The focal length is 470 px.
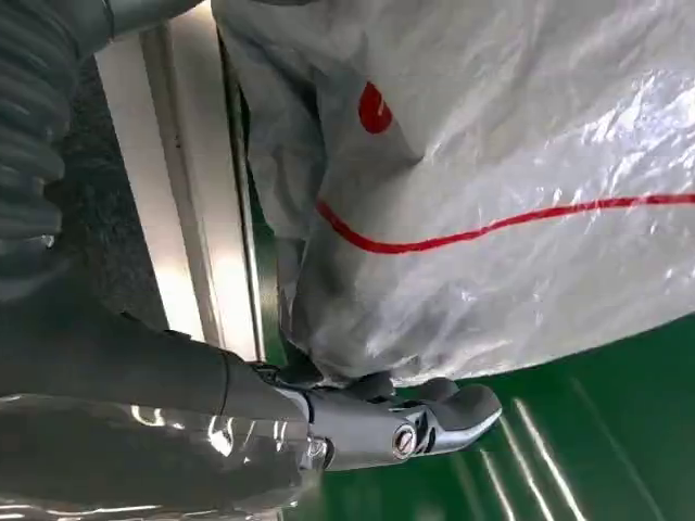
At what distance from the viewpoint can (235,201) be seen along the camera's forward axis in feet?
0.686

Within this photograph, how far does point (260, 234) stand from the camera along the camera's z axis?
0.742 ft

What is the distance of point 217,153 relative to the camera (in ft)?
0.628

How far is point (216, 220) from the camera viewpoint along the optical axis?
0.213 meters

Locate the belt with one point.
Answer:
[621, 434]

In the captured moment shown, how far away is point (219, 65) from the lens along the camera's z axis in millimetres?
170

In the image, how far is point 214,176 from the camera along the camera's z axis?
198 millimetres

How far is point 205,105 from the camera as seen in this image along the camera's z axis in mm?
178
